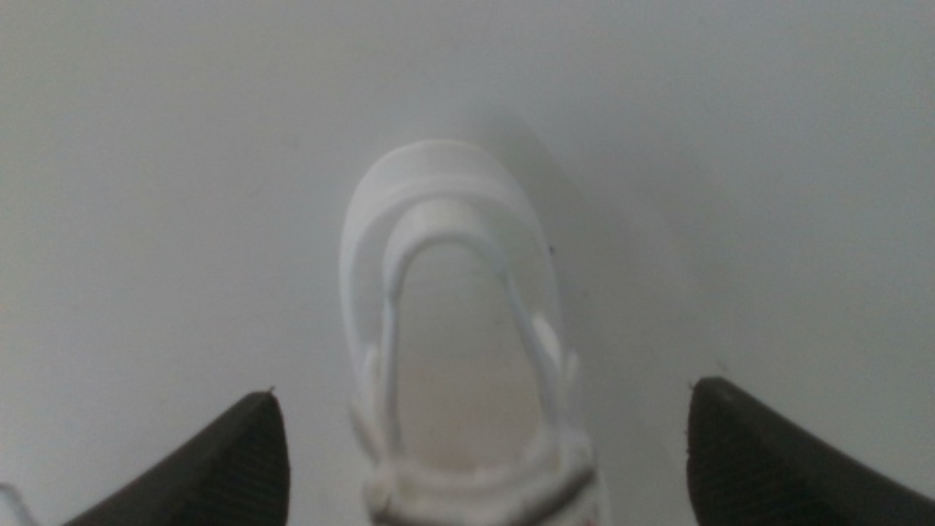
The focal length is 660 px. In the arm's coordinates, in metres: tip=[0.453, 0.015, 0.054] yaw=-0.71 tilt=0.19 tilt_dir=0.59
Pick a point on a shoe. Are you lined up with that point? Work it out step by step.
Shoe: at (460, 336)
Going straight down, the gripper lands at: (480, 354)
Error right in the image ~ -0.004 m
Error up in the image ~ 0.005 m
Image right, in the arm's axes = (cos(yaw), sin(yaw)) = (cos(-0.71), sin(-0.71)) = (0.758, -0.652)
Image up, in the arm's axes = (-sin(yaw), cos(yaw)) = (0.652, 0.758)
Move = error right * image right + error up * image up = -0.004 * (0.758, -0.652) + 0.005 * (0.652, 0.758) = (0.000, 0.006) m
Goal = tip + move = (0.453, 0.015) + (0.000, 0.006) = (0.453, 0.021) m
Length of the move = sqrt(0.000**2 + 0.006**2) = 0.006 m
Lined up (within 0.02 m)? 0.006 < 0.02, so yes
